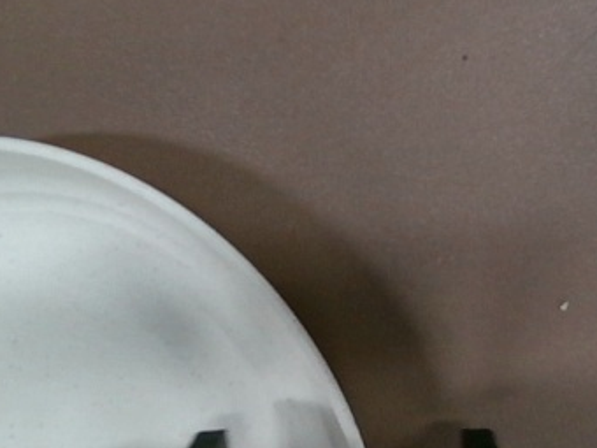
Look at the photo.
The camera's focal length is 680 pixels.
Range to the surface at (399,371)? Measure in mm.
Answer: 161 mm.
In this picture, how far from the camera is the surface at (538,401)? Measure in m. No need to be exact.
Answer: 0.15 m.
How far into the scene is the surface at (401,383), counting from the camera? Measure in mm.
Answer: 161 mm.
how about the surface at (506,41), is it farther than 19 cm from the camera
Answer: No.
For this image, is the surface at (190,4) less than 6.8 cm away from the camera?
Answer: No.
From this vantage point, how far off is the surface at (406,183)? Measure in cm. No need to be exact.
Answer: 16 cm.
